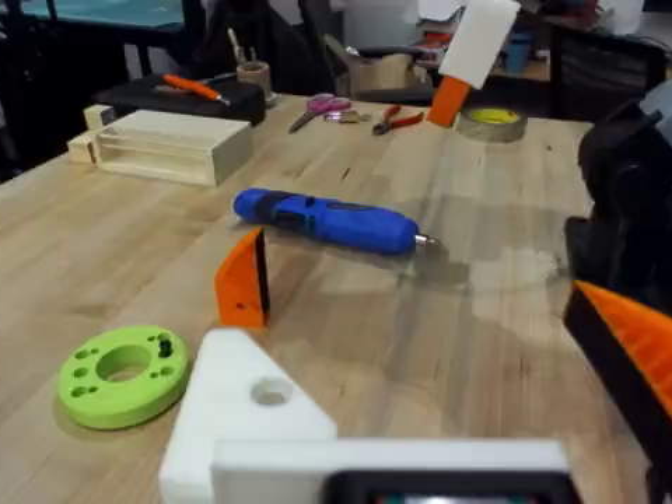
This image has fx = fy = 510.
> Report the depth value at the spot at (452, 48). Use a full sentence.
The spot at (452, 48) has a depth from the camera of 36.3 cm.
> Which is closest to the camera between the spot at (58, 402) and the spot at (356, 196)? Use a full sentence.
For the spot at (58, 402) versus the spot at (356, 196), closer to the camera is the spot at (58, 402).
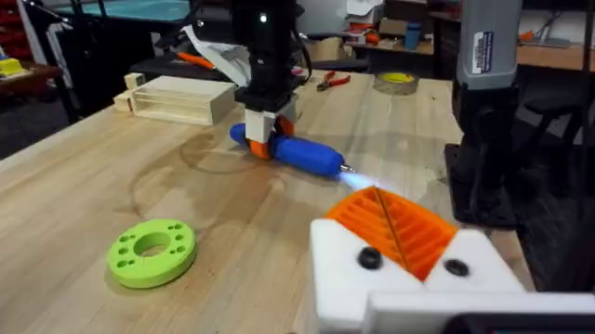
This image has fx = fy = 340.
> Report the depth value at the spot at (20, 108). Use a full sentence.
The spot at (20, 108) has a depth from the camera of 274.8 cm.
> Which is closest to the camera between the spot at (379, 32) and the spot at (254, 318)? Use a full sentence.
For the spot at (379, 32) versus the spot at (254, 318), closer to the camera is the spot at (254, 318).
